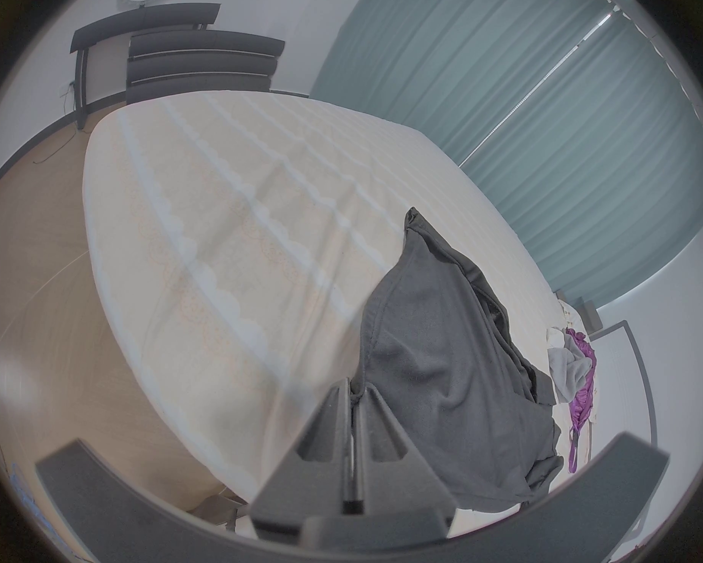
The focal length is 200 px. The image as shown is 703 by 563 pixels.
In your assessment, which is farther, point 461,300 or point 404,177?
point 404,177

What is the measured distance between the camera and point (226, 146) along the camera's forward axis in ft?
0.63

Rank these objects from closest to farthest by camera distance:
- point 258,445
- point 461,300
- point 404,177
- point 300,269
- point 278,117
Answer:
point 258,445
point 300,269
point 461,300
point 278,117
point 404,177

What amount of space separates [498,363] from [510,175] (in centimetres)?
152.5

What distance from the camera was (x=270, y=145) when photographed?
0.23 metres

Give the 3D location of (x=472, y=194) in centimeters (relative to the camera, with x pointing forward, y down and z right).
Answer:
(73.4, -38.1, 52.3)

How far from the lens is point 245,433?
93 millimetres

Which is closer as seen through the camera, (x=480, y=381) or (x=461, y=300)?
(x=480, y=381)

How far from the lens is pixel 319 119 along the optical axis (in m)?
0.36

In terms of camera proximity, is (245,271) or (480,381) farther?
(480,381)

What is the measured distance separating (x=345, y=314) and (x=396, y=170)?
36.5 centimetres

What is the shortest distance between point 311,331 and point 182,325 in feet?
0.30

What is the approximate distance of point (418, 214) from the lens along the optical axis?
0.915ft

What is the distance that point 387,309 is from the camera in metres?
0.18

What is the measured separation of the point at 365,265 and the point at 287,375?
12.8 centimetres

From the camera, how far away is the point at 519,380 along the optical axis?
210 millimetres

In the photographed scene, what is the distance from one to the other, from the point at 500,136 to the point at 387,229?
1516mm

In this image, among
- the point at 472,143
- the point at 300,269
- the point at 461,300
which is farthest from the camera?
the point at 472,143

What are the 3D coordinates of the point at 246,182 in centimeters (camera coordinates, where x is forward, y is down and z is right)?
(18.0, -10.5, -11.0)

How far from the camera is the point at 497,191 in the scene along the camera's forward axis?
1.16 metres

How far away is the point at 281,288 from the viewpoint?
0.15 m

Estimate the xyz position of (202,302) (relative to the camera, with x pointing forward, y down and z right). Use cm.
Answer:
(11.7, 1.4, -10.3)

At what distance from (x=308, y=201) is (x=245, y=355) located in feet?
0.55
